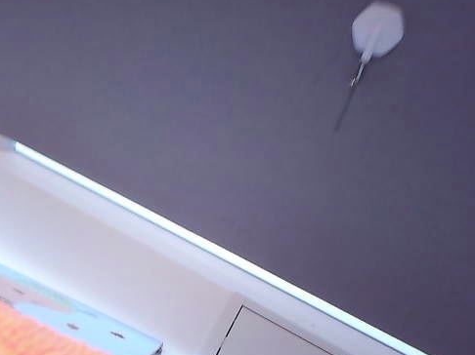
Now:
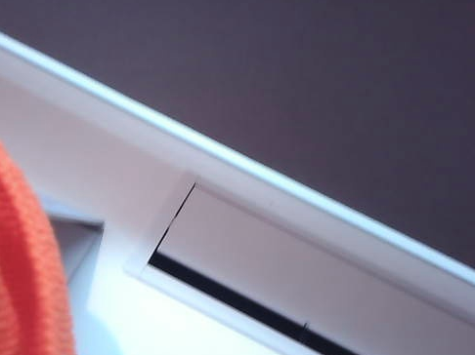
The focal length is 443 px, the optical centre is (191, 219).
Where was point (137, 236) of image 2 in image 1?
[192, 354]
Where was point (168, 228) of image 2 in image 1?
[220, 348]
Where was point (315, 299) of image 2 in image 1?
out of view
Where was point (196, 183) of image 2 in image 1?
[244, 305]
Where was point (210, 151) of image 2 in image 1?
[255, 274]
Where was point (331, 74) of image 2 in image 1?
[363, 218]
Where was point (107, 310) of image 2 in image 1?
out of view
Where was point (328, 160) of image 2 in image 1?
[365, 288]
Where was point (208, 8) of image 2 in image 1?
[256, 164]
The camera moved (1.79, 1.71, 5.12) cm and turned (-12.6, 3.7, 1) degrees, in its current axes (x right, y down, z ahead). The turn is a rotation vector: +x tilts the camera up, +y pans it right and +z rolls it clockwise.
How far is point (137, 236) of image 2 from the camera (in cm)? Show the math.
Match in image 1: (192, 354)
Lens distortion: small
With the camera's turn undone = (192, 354) rotated by (12.6, -3.7, -1) degrees = (165, 253)
Shift in x = 165 - 137 = 28 px
Pixels from centre = 165 - 191 = -26 px
Depth = (focal length × move right - pixels from centre × move ahead) / shift = (443 × 1.79 - (-26) × 5.12) / 28 = (792.97 - (-133.12)) / 28 = 926.09 / 28 = 33.1 cm
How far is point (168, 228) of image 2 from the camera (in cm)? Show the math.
Match in image 1: (220, 348)
Lens distortion: small
With the camera's turn undone = (220, 348) rotated by (12.6, -3.7, -1) degrees = (192, 247)
Shift in x = 192 - 168 = 24 px
Pixels from centre = 192 - 191 = 1 px
Depth = (focal length × move right - pixels from centre × move ahead) / shift = (443 × 1.79 - 1 × 5.12) / 24 = (792.97 - 5.12) / 24 = 787.85 / 24 = 32.8 cm
